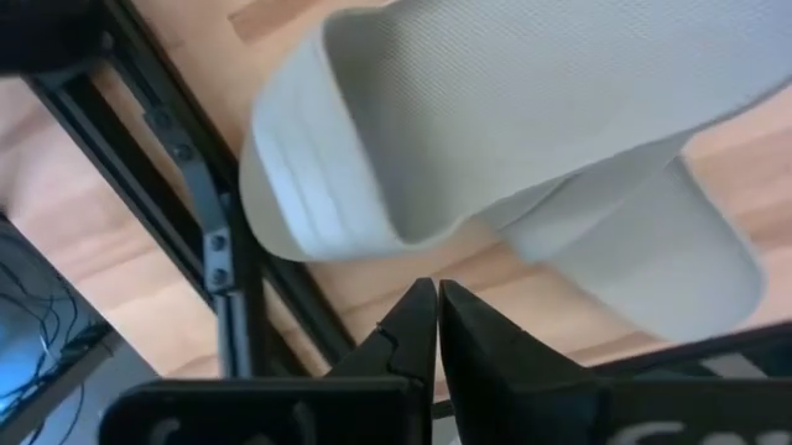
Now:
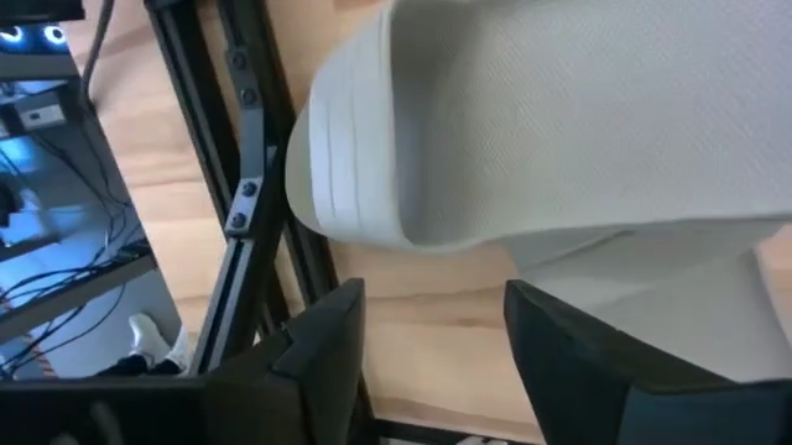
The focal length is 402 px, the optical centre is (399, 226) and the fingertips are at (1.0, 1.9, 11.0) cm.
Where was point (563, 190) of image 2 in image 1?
[519, 155]
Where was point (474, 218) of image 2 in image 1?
[452, 202]
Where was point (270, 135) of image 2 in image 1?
[219, 183]
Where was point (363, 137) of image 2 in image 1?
[331, 160]
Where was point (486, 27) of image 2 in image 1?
[405, 31]
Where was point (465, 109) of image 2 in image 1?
[411, 107]
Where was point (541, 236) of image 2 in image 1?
[513, 199]
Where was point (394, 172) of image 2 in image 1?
[376, 186]
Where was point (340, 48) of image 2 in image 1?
[274, 82]
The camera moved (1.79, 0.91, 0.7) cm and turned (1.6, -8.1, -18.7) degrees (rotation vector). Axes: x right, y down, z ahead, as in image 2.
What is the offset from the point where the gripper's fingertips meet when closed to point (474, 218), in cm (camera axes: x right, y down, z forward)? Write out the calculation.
Match in image 1: (452, 202)
Lens distortion: small
Corrected for the turn = (452, 202) rotated by (-1.6, 8.1, 18.7) degrees = (514, 241)
Shift in x = 514 − 474 = 40 px
Pixels from centre = 514 − 399 = 115 px
Depth = (focal length × move right − pixels from centre × move ahead) / shift = (402 × 1.79 − 115 × 0.7) / 40 = (719.58 − 80.5) / 40 = 639.08 / 40 = 16.0 cm
Right of the camera = (x − centre x) × depth / focal length = (474 − 399) × 16.0 / 402 = 3.0 cm
Down from the camera = (y − centre y) × depth / focal length = (218 − 226) × 16.0 / 402 = -0.3 cm
From the fingertips = (right, down, depth) − fingertips = (3.0, -0.3, 16.0) − (1.0, 1.9, 11.0) = (2.0, -2.2, 5.0) cm
If I closed now, would that point be between the fingertips? no
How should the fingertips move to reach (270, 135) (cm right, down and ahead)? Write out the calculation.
Match in image 1: (219, 183)
Lens distortion: small
Corrected for the turn = (219, 183) rotated by (-1.6, 8.1, 18.7) degrees = (303, 152)
Shift in x = 303 − 270 = 33 px
Pixels from centre = 303 − 399 = -96 px
Depth = (focal length × move right − pixels from centre × move ahead) / shift = (402 × 1.79 − (-96) × 0.7) / 33 = (719.58 − (-67.2)) / 33 = 786.78 / 33 = 23.8 cm
Right of the camera = (x − centre x) × depth / focal length = (270 − 399) × 23.8 / 402 = -7.6 cm
Down from the camera = (y − centre y) × depth / focal length = (135 − 226) × 23.8 / 402 = -5.4 cm
From the fingertips = (right, down, depth) − fingertips = (-7.6, -5.4, 23.8) − (1.0, 1.9, 11.0) = (-8.6, -7.3, 12.8) cm
If I closed now, would that point be between the fingertips? no
